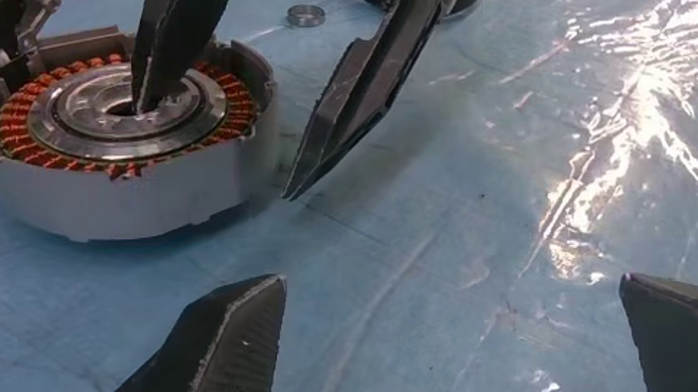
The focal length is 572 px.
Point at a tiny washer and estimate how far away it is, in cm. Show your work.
Pixel: (309, 13)
Edge pixels: (285, 16), (325, 16)
Size in the image = 325 − 285 = 40 px
True size ≈ 2.0 cm
Depth = focal length × true size ÷ size in the image = 572 × 2.0 ÷ 40 = 28.6 cm
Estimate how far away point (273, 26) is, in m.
0.290
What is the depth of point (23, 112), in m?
0.176
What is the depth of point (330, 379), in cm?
15.2
